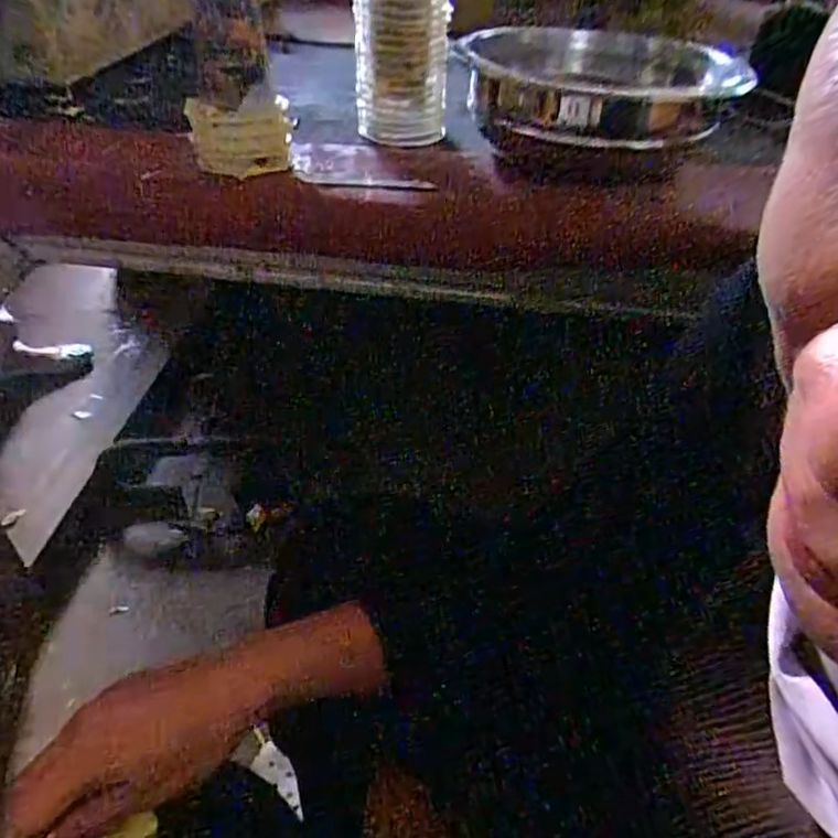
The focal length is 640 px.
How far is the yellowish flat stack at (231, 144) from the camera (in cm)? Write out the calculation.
Opposite edges: (190, 139), (290, 139)
Physical size ≈ 7.6 cm
Size in the image = 290 - 190 = 100 px
Distance from the camera = focal length × physical size / size in the image = 640 × 7.6 / 100 = 48.6 cm
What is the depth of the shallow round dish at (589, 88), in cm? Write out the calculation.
Opposite edges: (458, 53), (757, 76)
Physical size ≈ 24.5 cm
Size in the image = √((757 - 458)² + (76 - 53)²) = 300 px
Distance from the camera = focal length × physical size / size in the image = 640 × 24.5 / 300 = 52.3 cm
